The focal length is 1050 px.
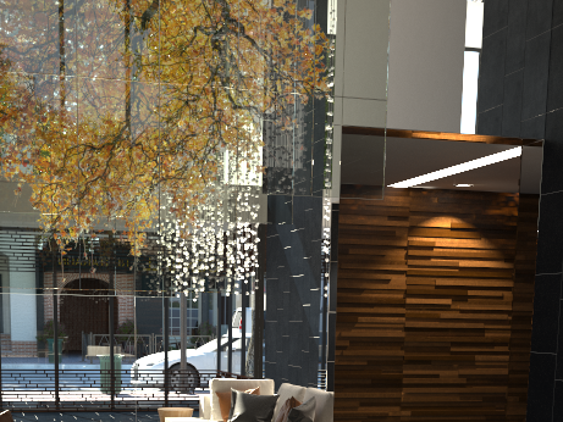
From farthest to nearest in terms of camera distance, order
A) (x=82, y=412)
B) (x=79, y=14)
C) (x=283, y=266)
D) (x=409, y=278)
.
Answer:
1. (x=409, y=278)
2. (x=283, y=266)
3. (x=82, y=412)
4. (x=79, y=14)

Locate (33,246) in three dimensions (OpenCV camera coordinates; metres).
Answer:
(-1.37, 0.20, 5.98)

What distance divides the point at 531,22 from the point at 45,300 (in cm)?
388

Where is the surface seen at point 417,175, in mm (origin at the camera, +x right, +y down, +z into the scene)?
(1213, -292, 9945)

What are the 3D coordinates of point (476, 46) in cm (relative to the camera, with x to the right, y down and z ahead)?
(134, -107, 788)

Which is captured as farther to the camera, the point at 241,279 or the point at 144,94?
the point at 241,279

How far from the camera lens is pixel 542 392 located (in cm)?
761

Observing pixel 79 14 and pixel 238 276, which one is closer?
pixel 79 14

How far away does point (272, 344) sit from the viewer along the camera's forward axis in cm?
728

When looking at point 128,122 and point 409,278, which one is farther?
point 409,278

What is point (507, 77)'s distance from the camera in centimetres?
793

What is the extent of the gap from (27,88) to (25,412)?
6.71ft

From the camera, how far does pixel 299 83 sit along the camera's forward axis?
21.3 feet

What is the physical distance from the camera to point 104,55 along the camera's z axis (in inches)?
244

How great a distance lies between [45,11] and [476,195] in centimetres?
594

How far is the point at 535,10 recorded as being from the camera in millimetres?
8025

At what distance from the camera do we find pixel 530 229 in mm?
8028

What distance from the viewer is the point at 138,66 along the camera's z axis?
20.5ft

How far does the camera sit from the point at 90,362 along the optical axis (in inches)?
272

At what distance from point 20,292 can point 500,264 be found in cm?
574

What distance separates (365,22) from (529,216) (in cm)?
223

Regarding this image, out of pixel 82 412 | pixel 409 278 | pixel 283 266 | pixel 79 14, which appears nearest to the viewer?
pixel 79 14

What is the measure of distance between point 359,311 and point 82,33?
515cm
